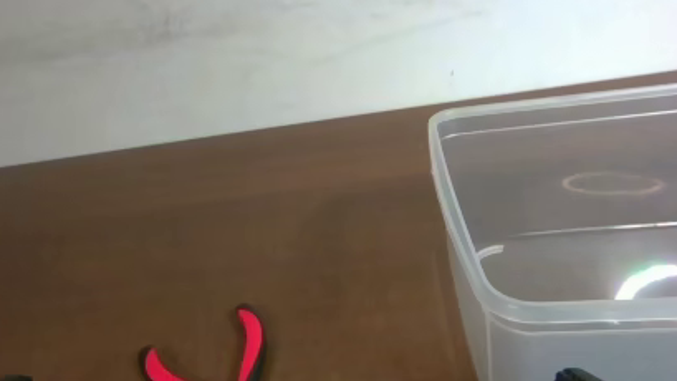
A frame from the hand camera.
Input: Where in the image do you see the white wall, and how far from the camera (in mm)? Return JSON.
Output: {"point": [265, 27], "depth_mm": 579}
Input: How far away from the viewer does point [676, 118] sit in mm? Return JSON.
Output: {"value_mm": 347}
Input: What's the straight distance from point [302, 174] over to point [381, 274] in mm? Return JSON.
Output: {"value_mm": 173}
